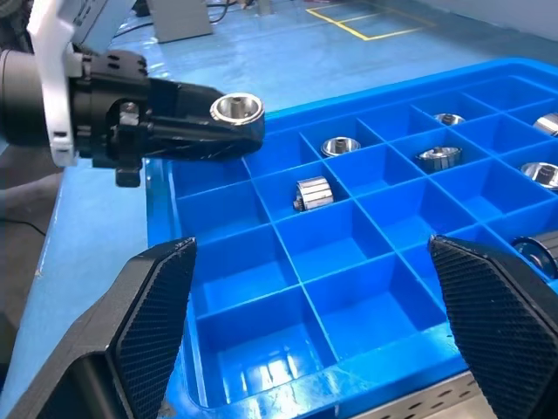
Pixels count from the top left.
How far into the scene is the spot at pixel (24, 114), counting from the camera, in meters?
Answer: 0.169 m
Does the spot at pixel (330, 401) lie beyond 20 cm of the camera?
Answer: no
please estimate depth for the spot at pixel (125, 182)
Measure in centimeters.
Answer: 20.1 cm
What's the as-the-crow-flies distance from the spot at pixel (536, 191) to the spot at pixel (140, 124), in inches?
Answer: 9.4 in
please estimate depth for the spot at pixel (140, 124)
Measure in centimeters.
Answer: 17.9 cm
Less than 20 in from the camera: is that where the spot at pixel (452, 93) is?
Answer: yes
